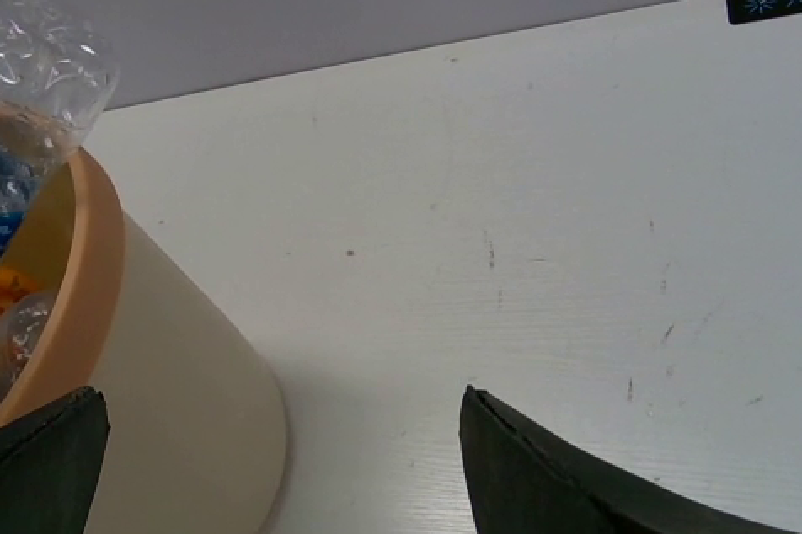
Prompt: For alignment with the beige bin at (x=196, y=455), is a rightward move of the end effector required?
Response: no

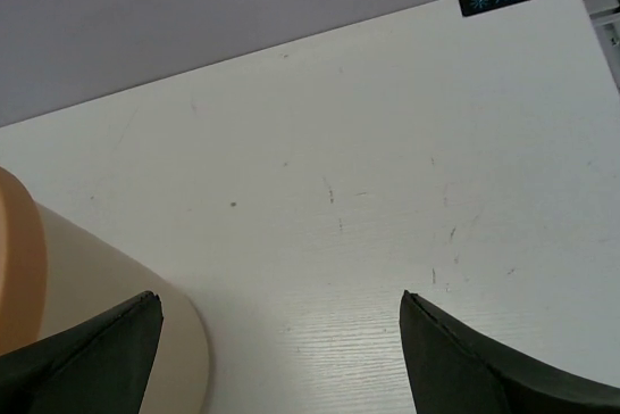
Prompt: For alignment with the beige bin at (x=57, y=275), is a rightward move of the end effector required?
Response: no

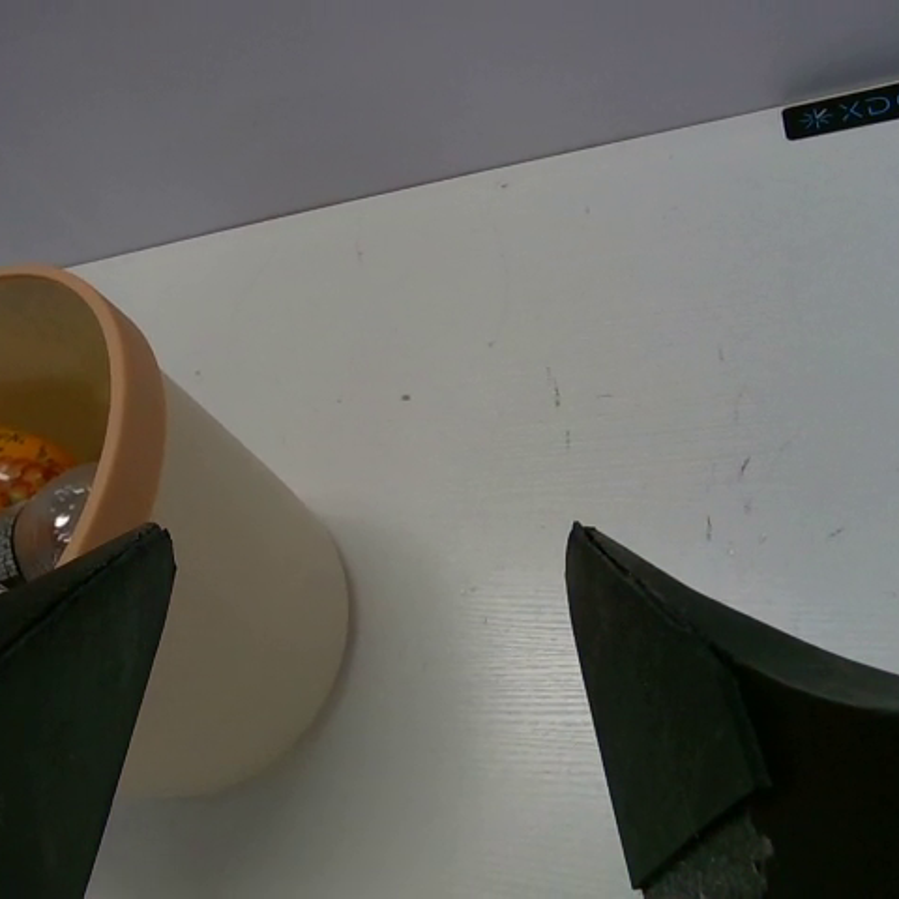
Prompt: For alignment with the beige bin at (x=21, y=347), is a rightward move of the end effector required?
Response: no

